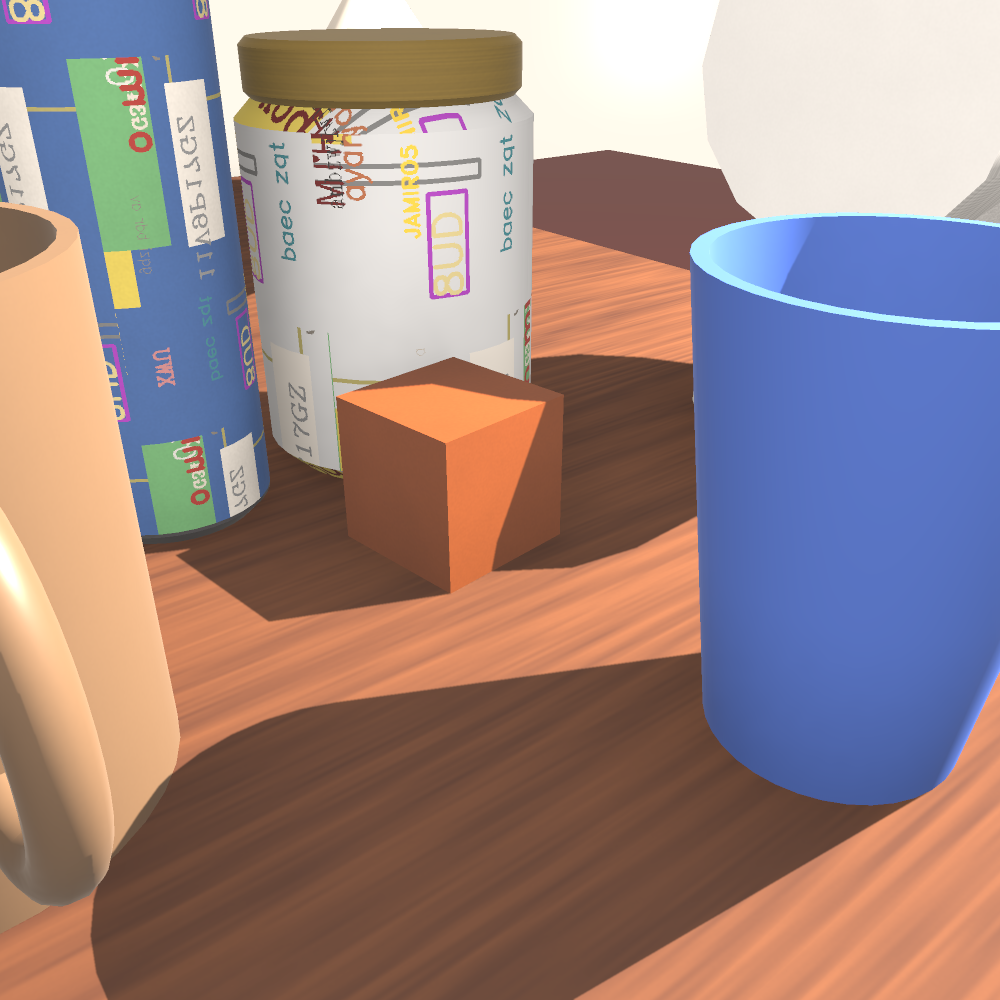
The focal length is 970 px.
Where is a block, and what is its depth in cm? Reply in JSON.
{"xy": [451, 469], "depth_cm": 21.9}
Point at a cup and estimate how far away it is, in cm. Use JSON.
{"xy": [847, 495], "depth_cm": 14.0}
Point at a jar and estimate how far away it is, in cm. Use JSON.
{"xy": [383, 213], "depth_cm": 24.3}
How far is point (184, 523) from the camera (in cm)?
25.0
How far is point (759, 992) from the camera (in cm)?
14.1
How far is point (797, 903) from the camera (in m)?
0.155
